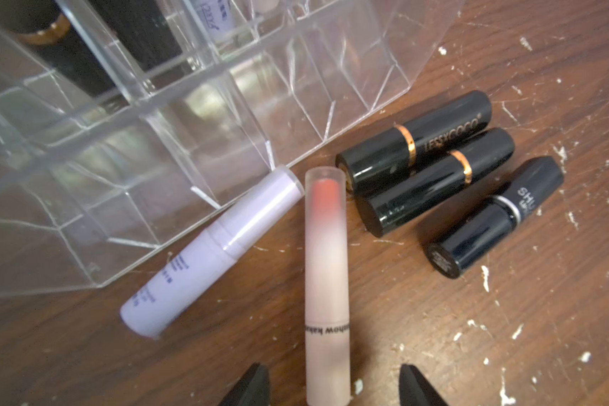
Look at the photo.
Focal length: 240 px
required vertical gripper shift to the white tube located at column 215, row 250, wrist frame (centimeters) = up 3.8
remaining stroke from the fingertips to the white tube located at column 215, row 250 (centimeters) = 2.1
required lateral move for the white tube located at column 215, row 250 = left
